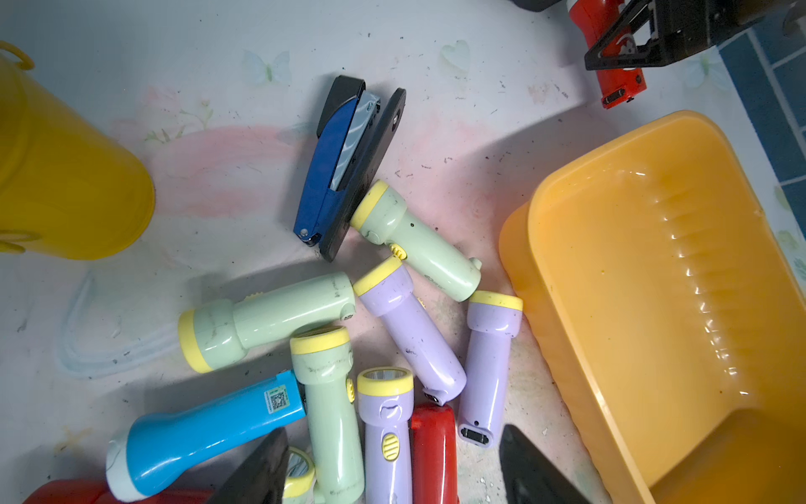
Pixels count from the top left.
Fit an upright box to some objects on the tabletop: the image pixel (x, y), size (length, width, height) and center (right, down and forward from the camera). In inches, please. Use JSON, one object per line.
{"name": "light green flashlight", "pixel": [382, 216], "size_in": [4.6, 1.5, 1.7], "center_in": [0.5, -0.1, 9.8]}
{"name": "blue stapler", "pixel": [351, 145], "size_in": [5.7, 2.5, 1.5], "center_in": [-2.1, -2.6, 9.8]}

